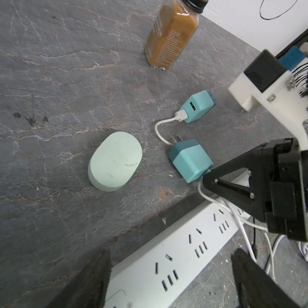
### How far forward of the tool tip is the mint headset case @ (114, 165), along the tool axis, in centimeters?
Around 7.7 centimeters forward.

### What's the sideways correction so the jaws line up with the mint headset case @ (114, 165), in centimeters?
It comes to 5.2 centimeters to the left.

